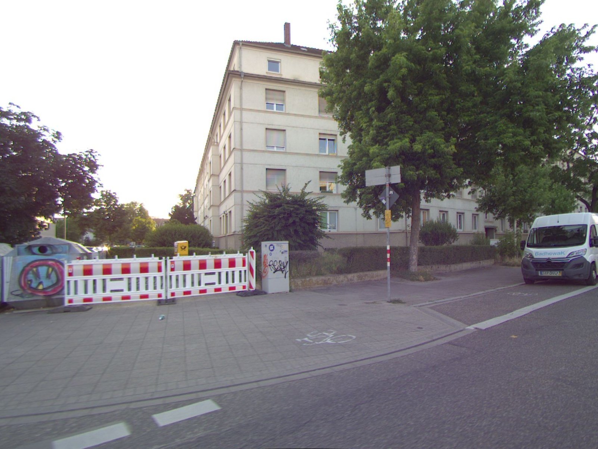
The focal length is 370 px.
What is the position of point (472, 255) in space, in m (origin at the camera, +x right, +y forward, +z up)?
(9.67, 20.19, -1.64)

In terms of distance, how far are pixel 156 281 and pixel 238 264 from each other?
4.54 meters

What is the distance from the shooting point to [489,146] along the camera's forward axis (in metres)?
11.3

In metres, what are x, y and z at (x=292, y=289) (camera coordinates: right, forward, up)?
(-0.19, 10.86, -1.84)

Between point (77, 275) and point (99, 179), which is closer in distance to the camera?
point (77, 275)

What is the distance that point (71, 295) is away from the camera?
8.47 metres

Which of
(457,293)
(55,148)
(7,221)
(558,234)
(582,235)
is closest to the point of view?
(457,293)

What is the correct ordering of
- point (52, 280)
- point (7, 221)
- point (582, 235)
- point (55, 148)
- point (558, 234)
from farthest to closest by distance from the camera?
point (55, 148)
point (7, 221)
point (558, 234)
point (582, 235)
point (52, 280)

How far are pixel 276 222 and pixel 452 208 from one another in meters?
22.7

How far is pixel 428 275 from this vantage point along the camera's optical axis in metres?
14.3

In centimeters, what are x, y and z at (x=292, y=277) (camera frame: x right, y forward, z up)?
(-19, 1150, -158)

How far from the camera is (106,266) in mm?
8722

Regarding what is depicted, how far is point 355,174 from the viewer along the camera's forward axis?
14462mm

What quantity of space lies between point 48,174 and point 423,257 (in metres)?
17.6

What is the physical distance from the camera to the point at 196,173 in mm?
68956

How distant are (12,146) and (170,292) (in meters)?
12.6

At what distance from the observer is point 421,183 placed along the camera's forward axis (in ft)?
49.5

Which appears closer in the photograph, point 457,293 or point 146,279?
point 457,293

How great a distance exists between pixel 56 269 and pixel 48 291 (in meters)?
0.49

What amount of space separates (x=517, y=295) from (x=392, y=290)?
3256mm

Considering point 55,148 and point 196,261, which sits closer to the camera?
point 196,261

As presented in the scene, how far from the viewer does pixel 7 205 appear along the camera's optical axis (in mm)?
17084

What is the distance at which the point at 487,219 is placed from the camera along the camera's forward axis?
38454 mm
